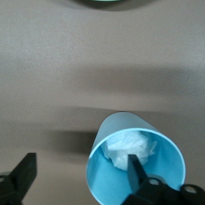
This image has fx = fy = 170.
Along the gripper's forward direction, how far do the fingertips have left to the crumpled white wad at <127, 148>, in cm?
1.1cm
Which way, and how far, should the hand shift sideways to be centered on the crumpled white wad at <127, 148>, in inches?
Right by 1.8in
